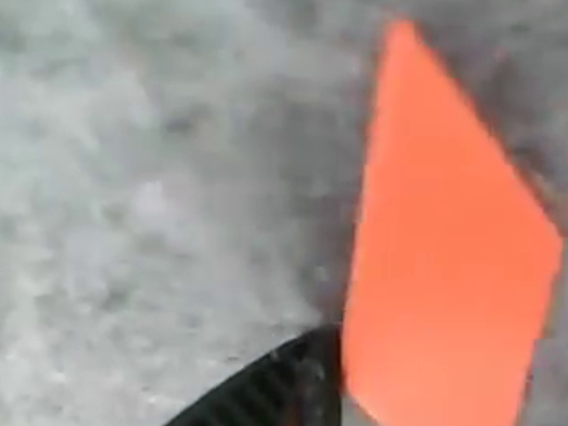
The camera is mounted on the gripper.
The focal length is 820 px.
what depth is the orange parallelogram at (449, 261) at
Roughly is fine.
The estimated depth of the orange parallelogram at (449, 261) from the camera is 4 inches.
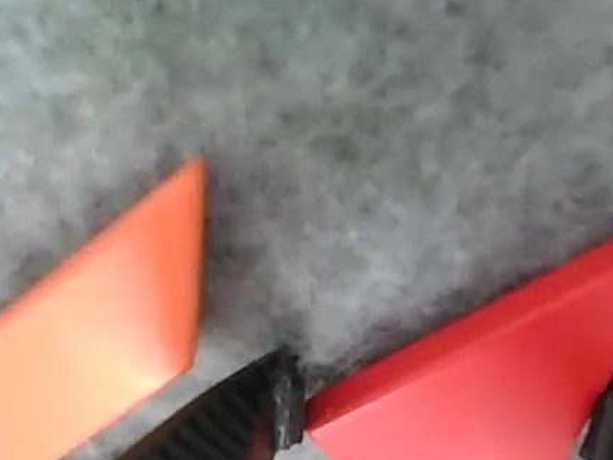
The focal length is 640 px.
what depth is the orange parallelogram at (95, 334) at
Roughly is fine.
The estimated depth of the orange parallelogram at (95, 334) from the camera is 4 inches.
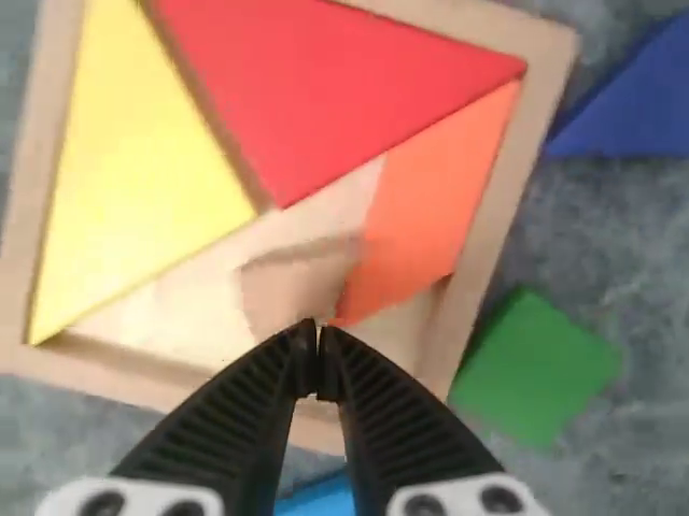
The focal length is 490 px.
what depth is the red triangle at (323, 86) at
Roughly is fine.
The estimated depth of the red triangle at (323, 86) from the camera is 5 inches.
